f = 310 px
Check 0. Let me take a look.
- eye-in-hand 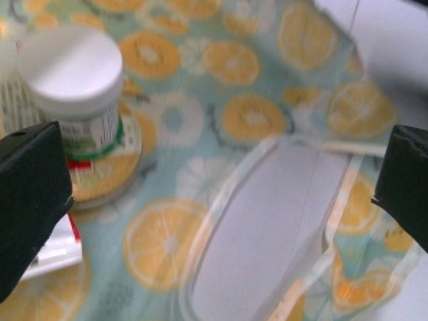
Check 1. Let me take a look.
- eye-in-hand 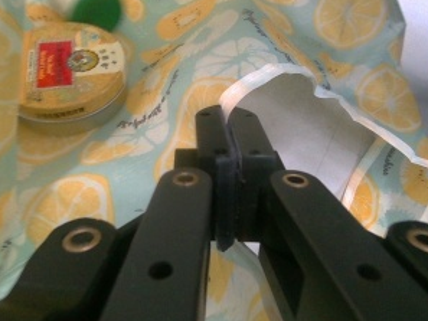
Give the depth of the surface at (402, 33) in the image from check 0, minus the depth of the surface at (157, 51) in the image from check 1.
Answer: 10.1 cm.
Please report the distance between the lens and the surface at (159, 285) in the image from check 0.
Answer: About 16.3 cm.
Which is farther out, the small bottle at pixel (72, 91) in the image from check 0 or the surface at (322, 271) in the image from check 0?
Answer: The surface at (322, 271) in the image from check 0.
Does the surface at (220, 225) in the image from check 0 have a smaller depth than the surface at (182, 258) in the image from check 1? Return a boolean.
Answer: False
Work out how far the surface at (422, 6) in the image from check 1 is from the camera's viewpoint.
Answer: About 33.5 cm.
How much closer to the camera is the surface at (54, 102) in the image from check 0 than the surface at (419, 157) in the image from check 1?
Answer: 9.3 cm.
